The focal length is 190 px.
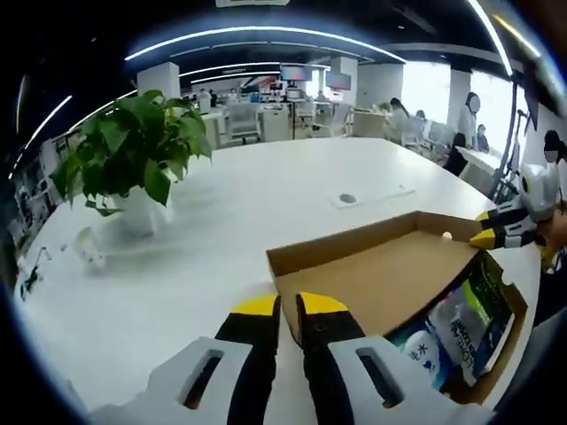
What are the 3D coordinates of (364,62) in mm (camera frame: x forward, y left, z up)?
(4505, -2542, 5078)

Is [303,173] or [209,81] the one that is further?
[209,81]

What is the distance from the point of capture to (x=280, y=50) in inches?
162.11

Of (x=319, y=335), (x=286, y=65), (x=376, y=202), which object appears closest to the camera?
(x=319, y=335)

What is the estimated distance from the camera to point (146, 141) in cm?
23.5

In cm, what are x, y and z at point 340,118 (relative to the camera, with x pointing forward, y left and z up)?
(228.9, -69.5, 127.7)

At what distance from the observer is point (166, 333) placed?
17.4 centimetres

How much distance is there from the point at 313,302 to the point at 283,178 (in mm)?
473

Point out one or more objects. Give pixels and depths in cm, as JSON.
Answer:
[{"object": "brown cardboard shoe box lid", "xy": [372, 279], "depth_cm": 20.1}, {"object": "white round table", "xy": [221, 230], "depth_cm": 35.5}]

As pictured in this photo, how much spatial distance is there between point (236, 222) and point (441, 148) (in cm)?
373.3

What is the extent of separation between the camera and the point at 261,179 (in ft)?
1.772

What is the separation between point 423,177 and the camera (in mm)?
572

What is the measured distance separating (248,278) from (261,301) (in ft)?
0.607

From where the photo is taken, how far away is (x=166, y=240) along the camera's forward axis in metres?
0.327

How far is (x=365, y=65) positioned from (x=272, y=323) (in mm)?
7277

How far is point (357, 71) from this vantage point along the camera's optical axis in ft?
16.196

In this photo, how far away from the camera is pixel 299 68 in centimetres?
250.7
